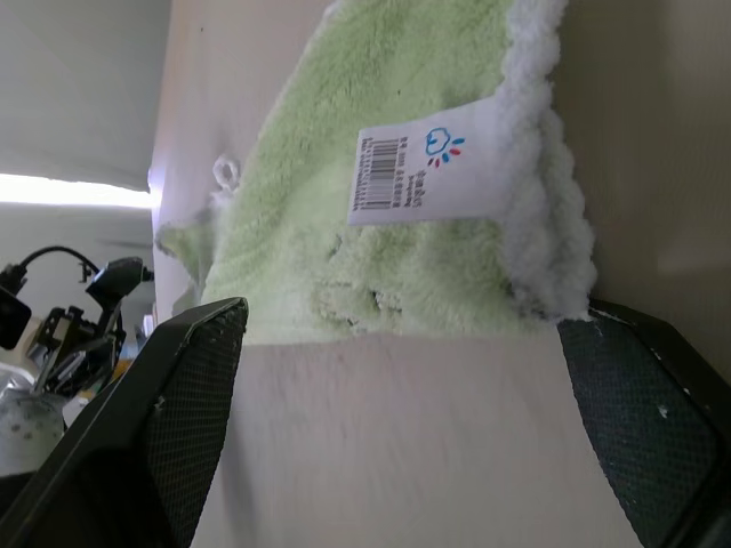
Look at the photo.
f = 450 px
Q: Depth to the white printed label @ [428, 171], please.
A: about 10.4 cm
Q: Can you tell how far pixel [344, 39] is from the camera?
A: about 14.4 cm
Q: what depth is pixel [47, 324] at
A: about 35.0 cm
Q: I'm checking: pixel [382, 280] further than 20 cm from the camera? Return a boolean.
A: false
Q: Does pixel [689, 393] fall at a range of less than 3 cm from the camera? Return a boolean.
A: false
